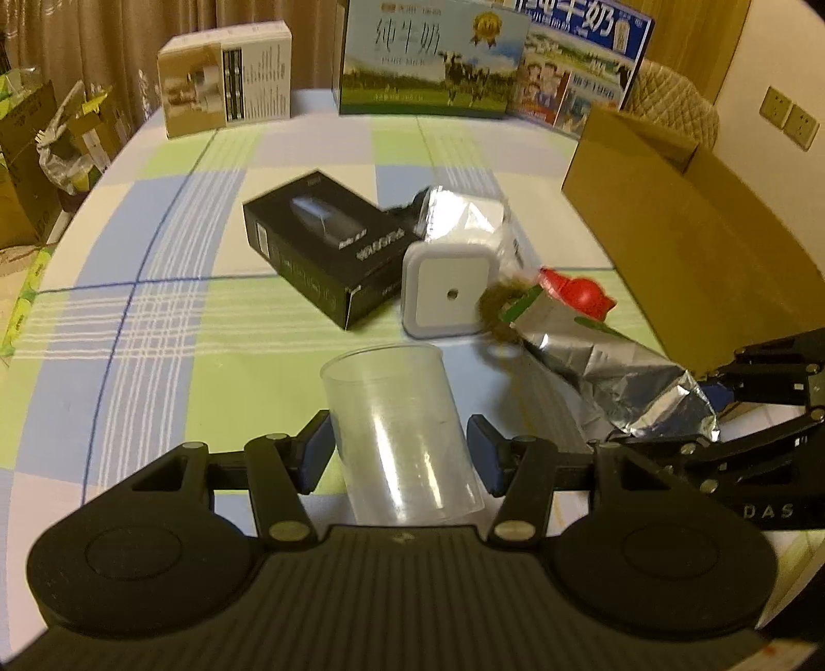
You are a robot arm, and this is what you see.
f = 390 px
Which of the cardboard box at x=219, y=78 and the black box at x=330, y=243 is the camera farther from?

the cardboard box

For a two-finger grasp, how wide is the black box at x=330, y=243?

8.5 cm

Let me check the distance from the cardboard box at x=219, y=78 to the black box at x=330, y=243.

34.5 cm

